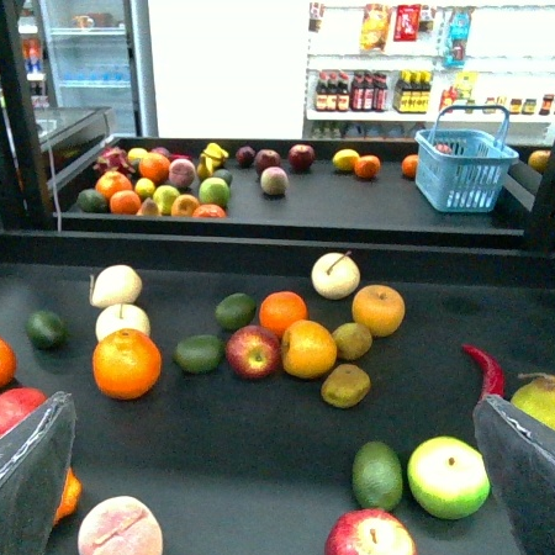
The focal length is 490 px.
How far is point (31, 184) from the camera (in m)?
1.041
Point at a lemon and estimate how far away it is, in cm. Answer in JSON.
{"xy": [347, 157], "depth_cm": 164.4}
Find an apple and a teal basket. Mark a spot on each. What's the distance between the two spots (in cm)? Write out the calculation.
Apple: at (369, 549), depth ~ 44.1 cm
Teal basket: at (461, 179), depth ~ 128.5 cm
Gap in the image plane ~ 72.9 cm
Depth gap = 128.5 - 44.1 = 84.4 cm
Total distance = sqrt(gap in the image plane**2 + depth gap**2) = sqrt(72.9**2 + 84.4**2) = 111.5 cm
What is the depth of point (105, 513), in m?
0.476
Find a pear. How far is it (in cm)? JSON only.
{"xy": [544, 400], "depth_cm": 60.3}
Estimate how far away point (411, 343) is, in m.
0.811
